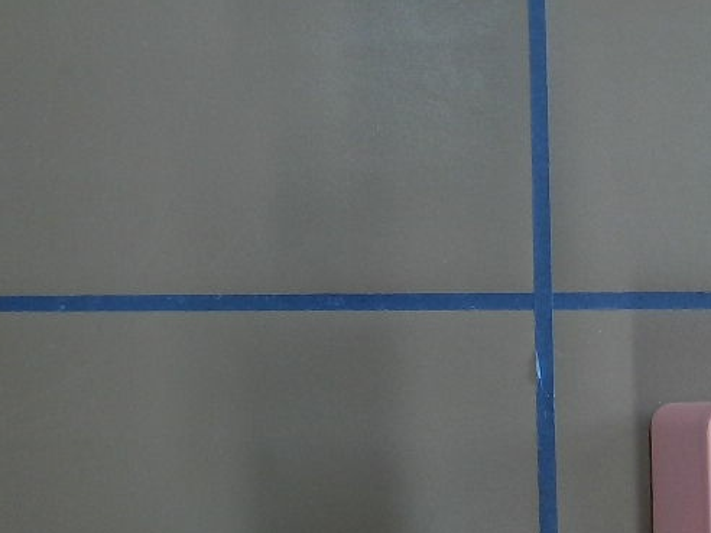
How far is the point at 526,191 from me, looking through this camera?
Roughly 392 mm.
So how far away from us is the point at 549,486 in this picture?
Roughly 369 mm from the viewpoint.
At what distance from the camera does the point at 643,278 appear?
That's 378 mm.
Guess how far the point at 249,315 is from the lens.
401 mm from the camera.
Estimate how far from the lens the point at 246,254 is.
I'd say 406 mm.
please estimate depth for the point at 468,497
The point at 468,497 sits about 373 mm away.
